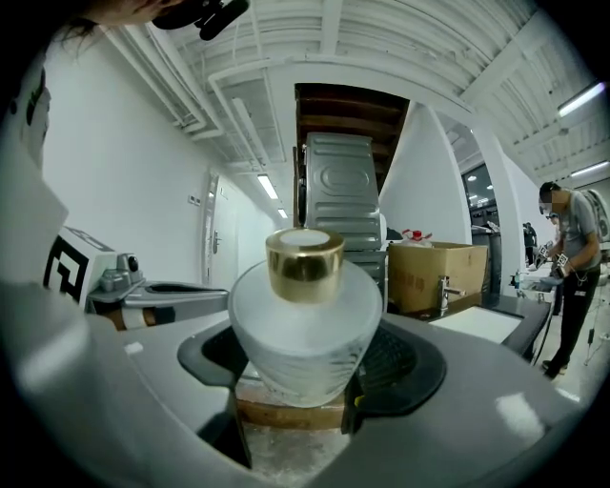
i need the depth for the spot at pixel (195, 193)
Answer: Around 1.55 meters.
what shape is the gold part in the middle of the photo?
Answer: a short cylinder
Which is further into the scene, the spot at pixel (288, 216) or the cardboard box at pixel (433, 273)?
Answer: The spot at pixel (288, 216).
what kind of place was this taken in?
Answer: it looks like a workshop or lab room with white walls and pipes along the ceiling.
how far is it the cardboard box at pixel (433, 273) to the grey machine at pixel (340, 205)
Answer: Around 0.66 meters.
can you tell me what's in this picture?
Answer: a fisheye view of a frosted container with a gold cap held between grey gripper jaws, with a cardboard box behind it and a person standing off to the right in a white room.
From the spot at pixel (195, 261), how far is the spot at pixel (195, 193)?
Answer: Around 0.90 meters.
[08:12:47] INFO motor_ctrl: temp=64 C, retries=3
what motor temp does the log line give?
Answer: 64 c
